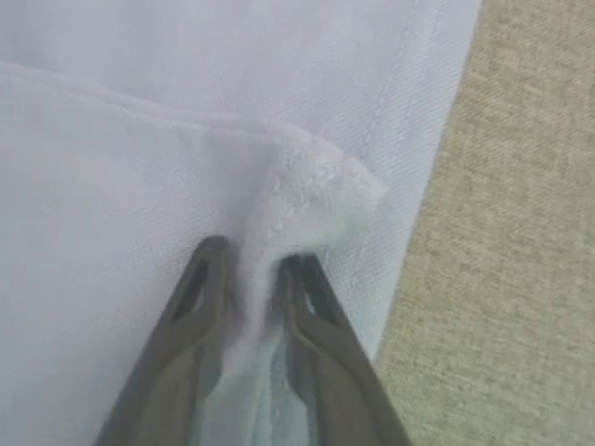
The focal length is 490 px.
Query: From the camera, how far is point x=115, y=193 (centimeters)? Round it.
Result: 10 centimeters
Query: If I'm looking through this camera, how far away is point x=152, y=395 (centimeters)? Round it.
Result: 7 centimeters
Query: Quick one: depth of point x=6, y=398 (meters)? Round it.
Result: 0.10 meters
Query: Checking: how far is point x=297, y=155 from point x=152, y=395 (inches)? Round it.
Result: 2 inches
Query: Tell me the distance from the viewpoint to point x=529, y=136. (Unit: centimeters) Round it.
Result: 12 centimeters
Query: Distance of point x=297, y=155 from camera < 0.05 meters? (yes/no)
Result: no
